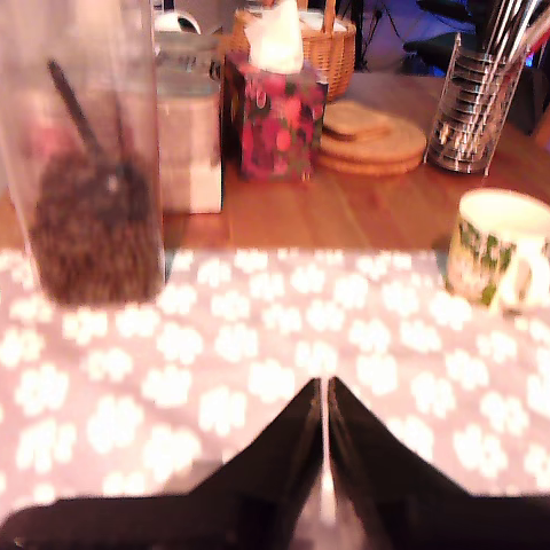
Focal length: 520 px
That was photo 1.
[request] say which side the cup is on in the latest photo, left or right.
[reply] Right
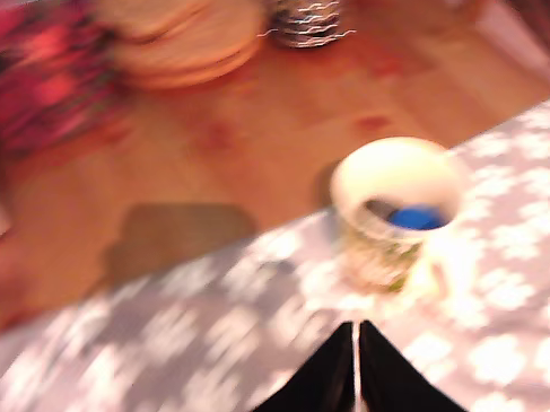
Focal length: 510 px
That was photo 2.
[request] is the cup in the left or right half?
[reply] Right
